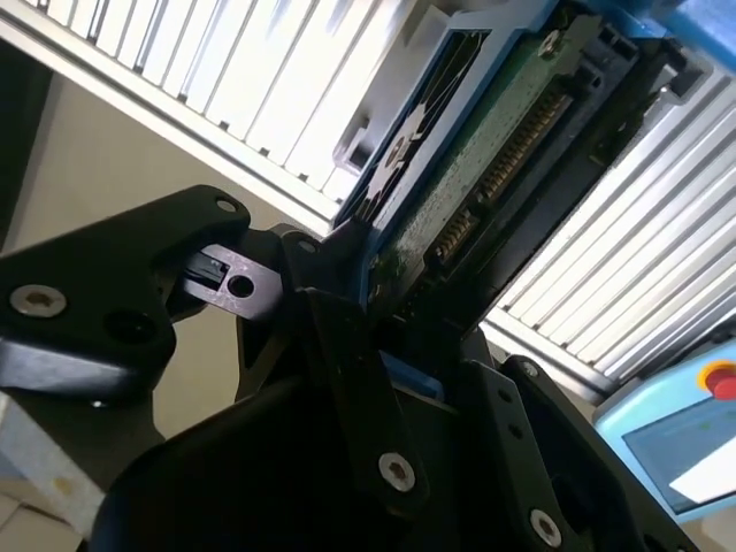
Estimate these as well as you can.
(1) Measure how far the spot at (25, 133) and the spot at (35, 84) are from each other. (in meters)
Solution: 0.161 metres
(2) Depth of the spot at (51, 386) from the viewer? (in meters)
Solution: 0.063 metres
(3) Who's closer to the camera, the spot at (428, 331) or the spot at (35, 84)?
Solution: the spot at (428, 331)
